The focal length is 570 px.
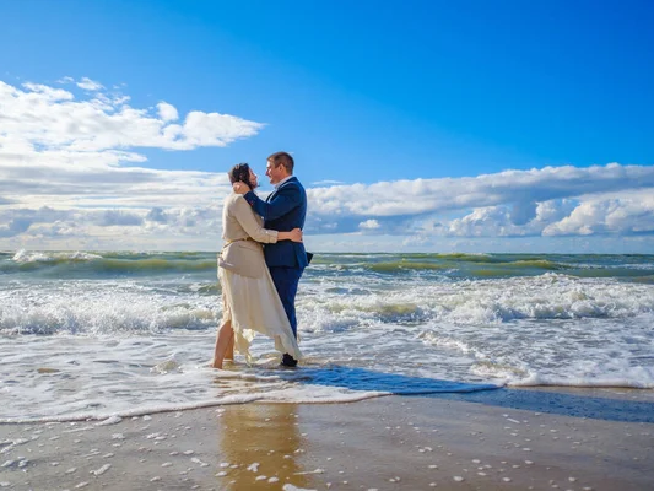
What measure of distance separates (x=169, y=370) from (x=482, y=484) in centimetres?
376

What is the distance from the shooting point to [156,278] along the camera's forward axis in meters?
18.1

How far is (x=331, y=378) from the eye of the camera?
17.4 ft

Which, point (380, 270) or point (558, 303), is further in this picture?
point (380, 270)

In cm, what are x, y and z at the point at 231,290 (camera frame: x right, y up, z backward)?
(-90, -42, -541)

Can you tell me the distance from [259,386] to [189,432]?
1313 millimetres

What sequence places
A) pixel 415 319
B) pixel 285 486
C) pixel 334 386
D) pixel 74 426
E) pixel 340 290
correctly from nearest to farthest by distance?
pixel 285 486 → pixel 74 426 → pixel 334 386 → pixel 415 319 → pixel 340 290

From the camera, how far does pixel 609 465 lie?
3035mm

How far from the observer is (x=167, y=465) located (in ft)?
9.89

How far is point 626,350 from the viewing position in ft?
22.7

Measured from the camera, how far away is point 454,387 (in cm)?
500

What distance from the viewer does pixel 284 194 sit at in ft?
17.5

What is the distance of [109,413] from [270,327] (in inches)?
68.2

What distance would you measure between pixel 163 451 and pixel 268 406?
1.12 metres

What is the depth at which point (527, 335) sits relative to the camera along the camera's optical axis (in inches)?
324

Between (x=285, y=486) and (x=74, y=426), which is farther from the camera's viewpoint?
(x=74, y=426)

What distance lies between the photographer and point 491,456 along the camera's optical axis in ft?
10.4

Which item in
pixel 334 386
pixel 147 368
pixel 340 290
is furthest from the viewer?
pixel 340 290

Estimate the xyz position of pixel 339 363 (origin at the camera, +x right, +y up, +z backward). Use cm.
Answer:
(13, -126, -611)

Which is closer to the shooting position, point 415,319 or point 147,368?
point 147,368

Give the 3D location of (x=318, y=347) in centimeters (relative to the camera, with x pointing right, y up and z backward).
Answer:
(-11, -129, -721)

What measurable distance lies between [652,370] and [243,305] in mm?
4052

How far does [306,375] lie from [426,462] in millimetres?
2474
